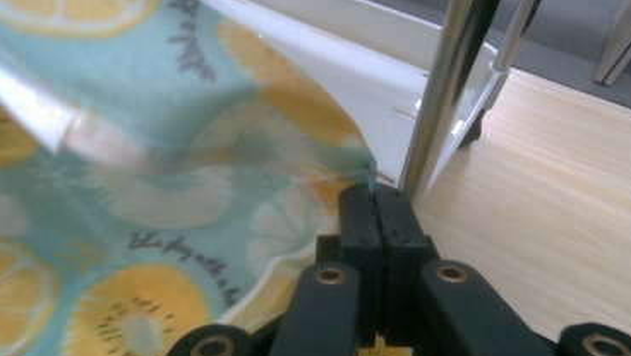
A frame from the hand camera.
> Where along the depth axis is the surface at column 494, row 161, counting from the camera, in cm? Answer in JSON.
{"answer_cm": 31.5}
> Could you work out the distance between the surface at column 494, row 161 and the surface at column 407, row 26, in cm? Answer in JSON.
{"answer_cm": 14.0}
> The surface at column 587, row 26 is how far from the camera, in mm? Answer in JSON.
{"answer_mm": 1636}
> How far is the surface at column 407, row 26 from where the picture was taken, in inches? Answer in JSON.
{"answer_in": 12.7}
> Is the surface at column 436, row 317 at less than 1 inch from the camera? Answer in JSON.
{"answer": false}
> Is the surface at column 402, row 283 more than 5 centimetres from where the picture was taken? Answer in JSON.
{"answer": true}
